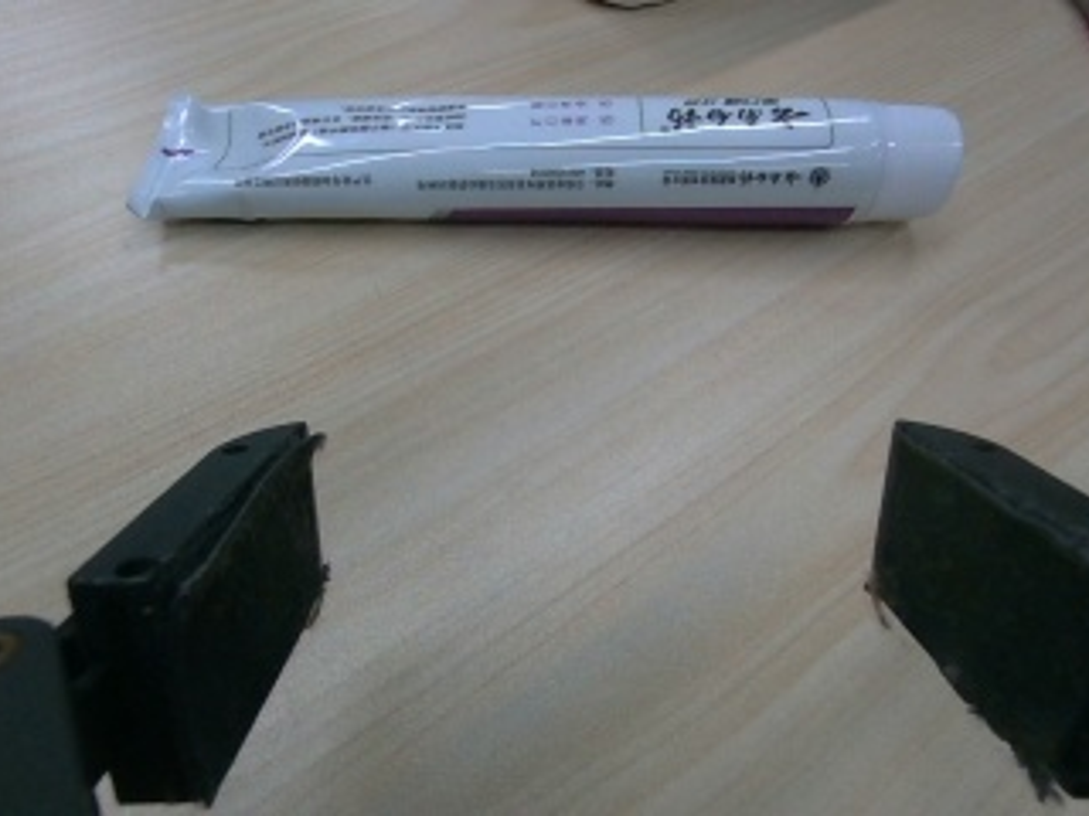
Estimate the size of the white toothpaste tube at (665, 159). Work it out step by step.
Actual size ≈ 19.9 cm
Edges: (151, 159), (961, 159)
Size in pixels = 961 - 151 = 810 px
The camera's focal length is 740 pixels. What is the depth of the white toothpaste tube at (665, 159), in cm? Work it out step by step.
Distance = focal length * actual size / size in pixels = 740 * 19.9 / 810 = 18.2 cm
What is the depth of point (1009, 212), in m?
0.206
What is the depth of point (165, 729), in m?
0.065
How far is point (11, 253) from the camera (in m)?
0.171
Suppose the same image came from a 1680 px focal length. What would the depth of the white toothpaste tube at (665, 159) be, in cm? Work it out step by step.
Distance = focal length * actual size / size in pixels = 1680 * 19.9 / 810 = 41.3 cm
